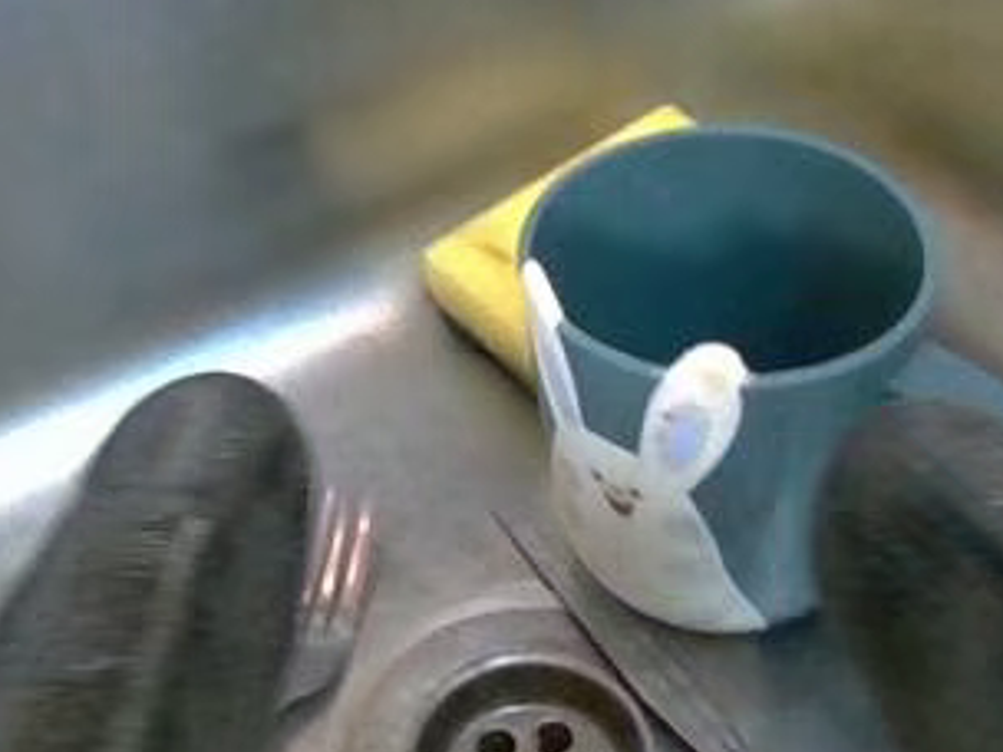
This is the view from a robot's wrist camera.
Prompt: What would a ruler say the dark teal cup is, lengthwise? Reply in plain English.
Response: The span of the dark teal cup along its longest direction is 10.7 cm.

